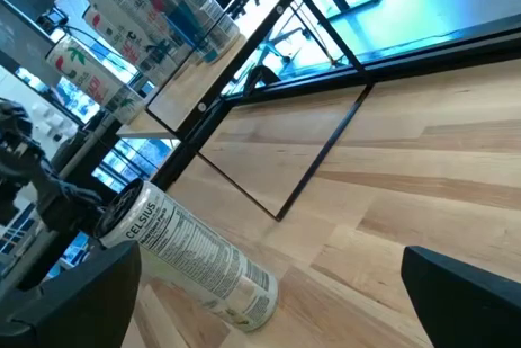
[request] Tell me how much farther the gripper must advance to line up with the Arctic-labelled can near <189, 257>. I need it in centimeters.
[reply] About 14.2 cm
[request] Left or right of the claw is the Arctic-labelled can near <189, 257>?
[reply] Left
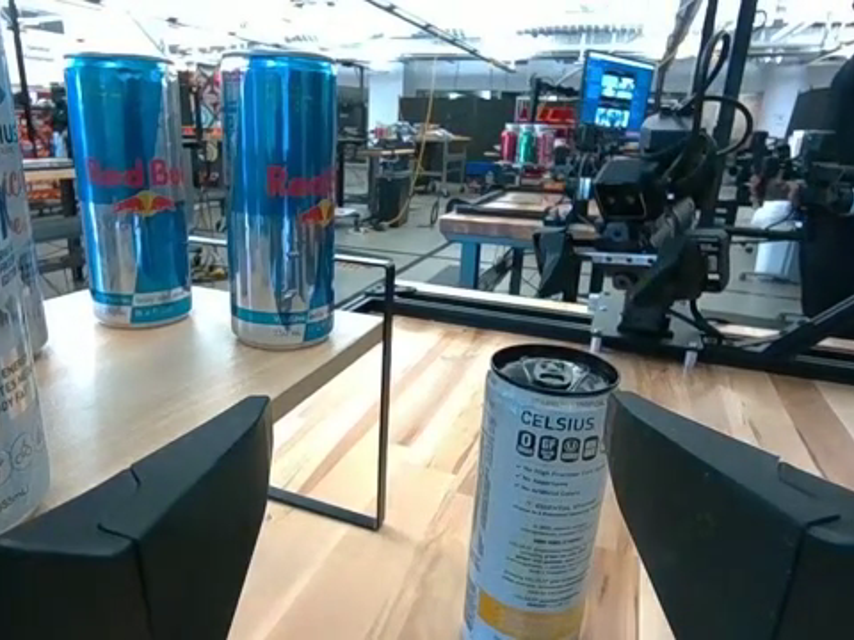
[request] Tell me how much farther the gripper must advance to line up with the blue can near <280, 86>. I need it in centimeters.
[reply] About 17.2 cm
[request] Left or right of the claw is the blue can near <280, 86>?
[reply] Left
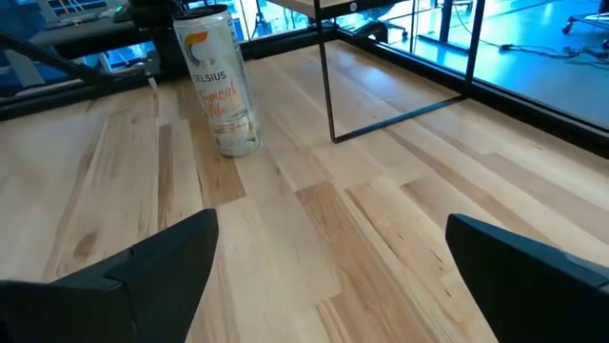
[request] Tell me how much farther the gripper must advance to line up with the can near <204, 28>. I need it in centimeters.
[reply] About 21.4 cm
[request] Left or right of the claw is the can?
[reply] Left
